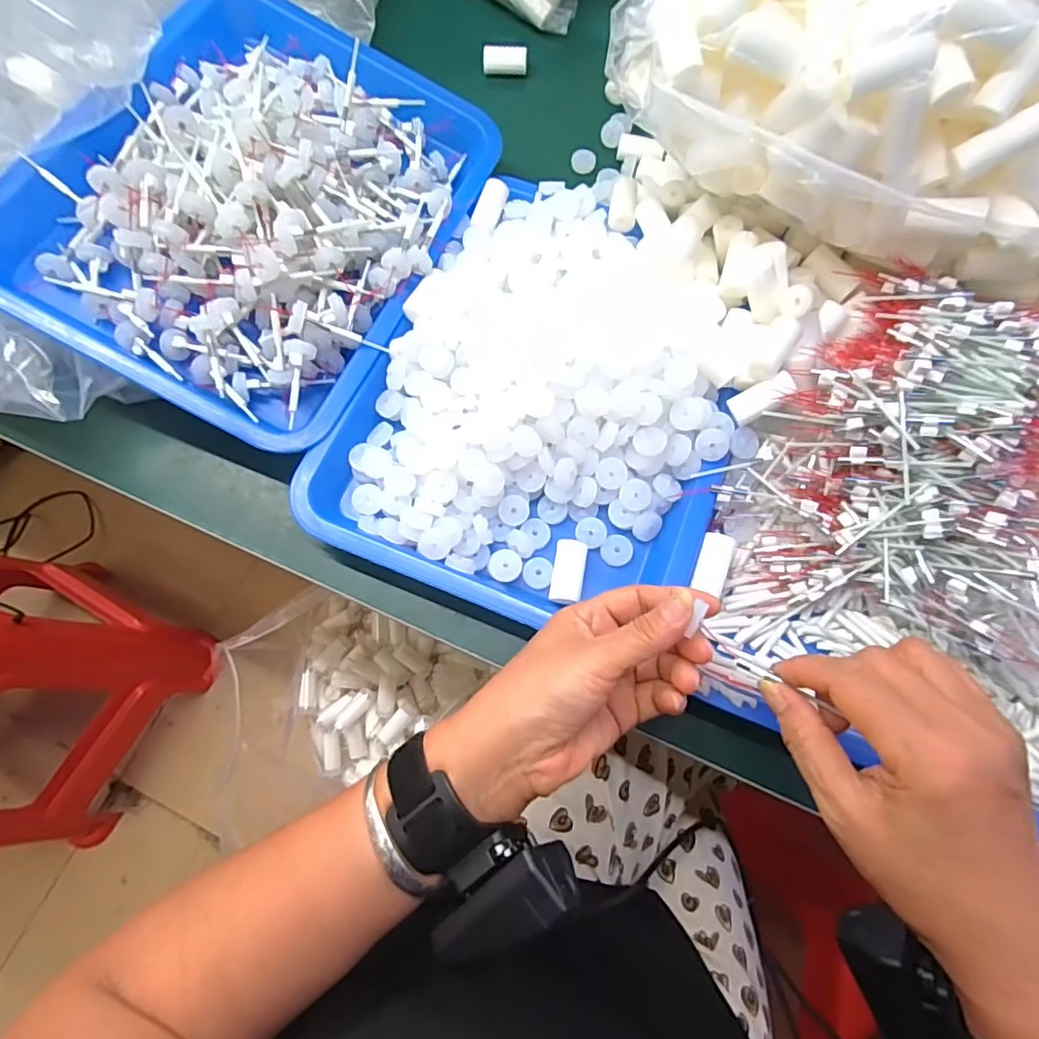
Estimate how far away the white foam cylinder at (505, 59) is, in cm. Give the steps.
Endpoints: (482, 61), (527, 61)
Physical size ~ 4.2 cm
Apparent size = 527 - 482 = 45 px
Focal length ~ 560 px
Distance from the camera = focal length * physical size / apparent size = 560 * 4.2 / 45 = 52.3 cm
